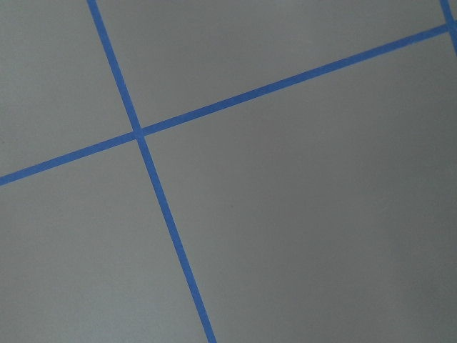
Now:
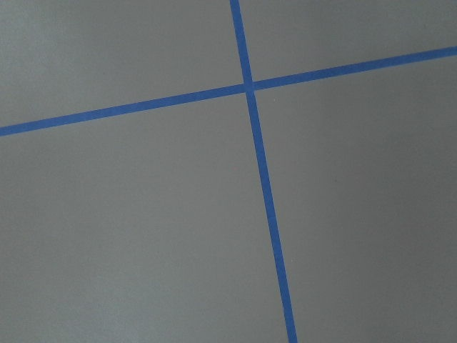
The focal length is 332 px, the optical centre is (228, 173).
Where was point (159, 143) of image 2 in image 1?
[65, 198]
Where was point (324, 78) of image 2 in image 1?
[206, 115]
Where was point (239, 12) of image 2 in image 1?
[118, 66]
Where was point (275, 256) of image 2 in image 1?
[189, 283]
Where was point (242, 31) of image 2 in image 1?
[123, 83]
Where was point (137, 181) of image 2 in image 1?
[51, 235]
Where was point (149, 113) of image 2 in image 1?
[51, 171]
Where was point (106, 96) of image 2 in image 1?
[9, 162]
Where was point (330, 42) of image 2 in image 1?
[206, 81]
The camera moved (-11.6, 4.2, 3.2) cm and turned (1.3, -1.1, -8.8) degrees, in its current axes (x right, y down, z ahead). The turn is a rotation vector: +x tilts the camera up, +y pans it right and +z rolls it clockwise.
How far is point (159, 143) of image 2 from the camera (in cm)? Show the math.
Match in image 1: (65, 198)
Lens distortion: small
Corrected for the turn = (65, 198) rotated by (-1.3, 1.1, 8.8) degrees = (70, 181)
Shift in x = 70 - 159 = -89 px
Pixels from centre = 70 - 228 = -158 px
Depth = (focal length * move right - pixels from centre * move ahead) / shift = (332 * (-11.6) - (-158) * 3.2) / (-89) = (-3851.2 - (-505.6)) / (-89) = -3345.6 / (-89) = 37.6 cm
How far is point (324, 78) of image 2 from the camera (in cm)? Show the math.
Match in image 1: (206, 115)
Lens distortion: small
Corrected for the turn = (206, 115) rotated by (-1.3, 1.1, 8.8) degrees = (221, 121)
Shift in x = 221 - 324 = -103 px
Pixels from centre = 221 - 228 = -7 px
Depth = (focal length * move right - pixels from centre * move ahead) / shift = (332 * (-11.6) - (-7) * 3.2) / (-103) = (-3851.2 - (-22.4)) / (-103) = -3828.8 / (-103) = 37.2 cm
